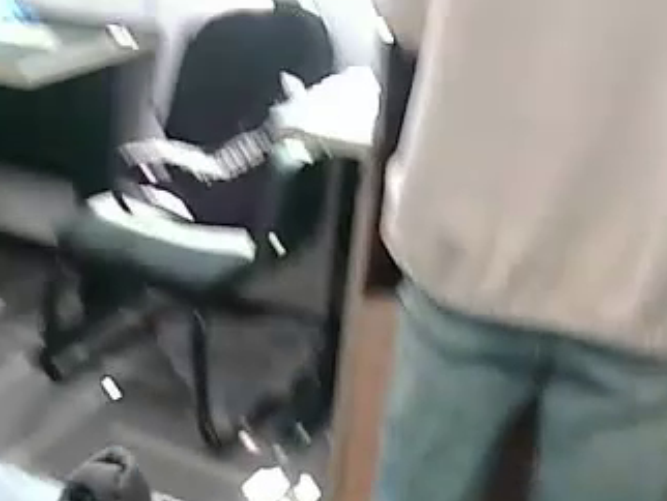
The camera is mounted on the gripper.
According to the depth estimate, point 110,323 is 2.44 m from the camera.
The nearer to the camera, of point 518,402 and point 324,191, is point 518,402.
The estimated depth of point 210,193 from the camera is 2.16 m.
